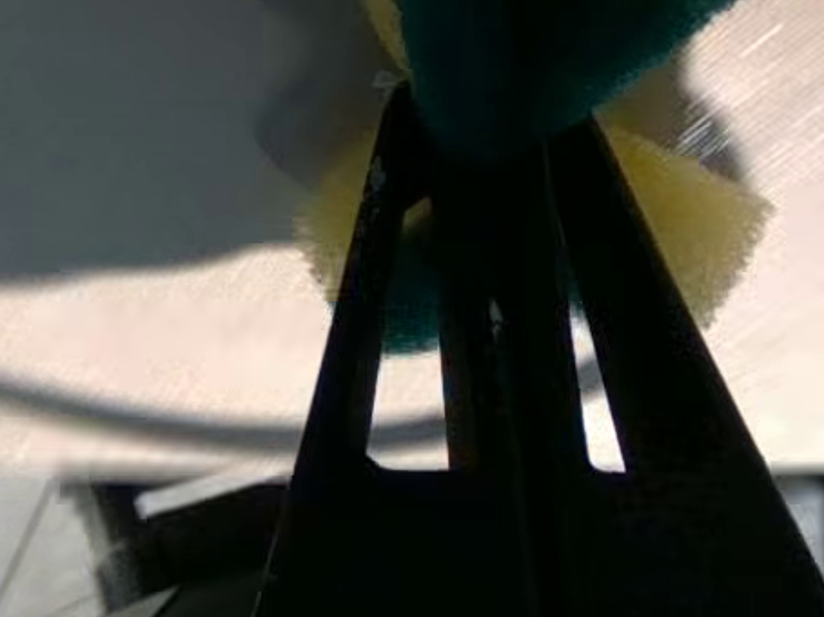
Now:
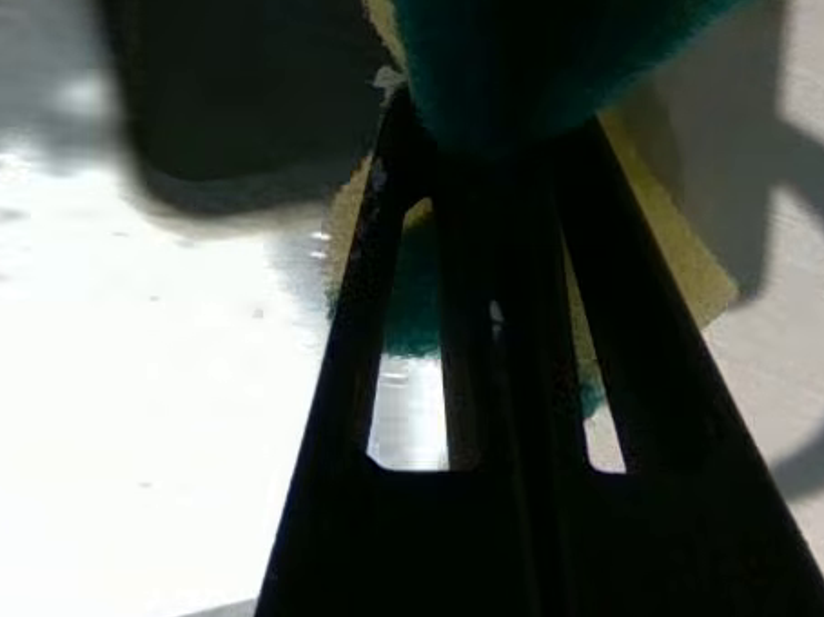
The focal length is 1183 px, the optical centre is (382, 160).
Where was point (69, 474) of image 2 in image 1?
out of view
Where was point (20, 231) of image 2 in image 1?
out of view
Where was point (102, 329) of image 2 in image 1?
out of view
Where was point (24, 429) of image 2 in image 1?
out of view
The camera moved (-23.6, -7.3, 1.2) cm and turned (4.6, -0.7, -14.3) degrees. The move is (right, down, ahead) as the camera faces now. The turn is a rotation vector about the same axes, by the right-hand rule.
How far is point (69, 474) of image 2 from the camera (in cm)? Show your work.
Same point in image 1: out of view, so can't triangulate
Depth ≈ 22.2 cm
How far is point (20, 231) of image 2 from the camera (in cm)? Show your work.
Same point in image 1: out of view, so can't triangulate
Depth ≈ 19.4 cm
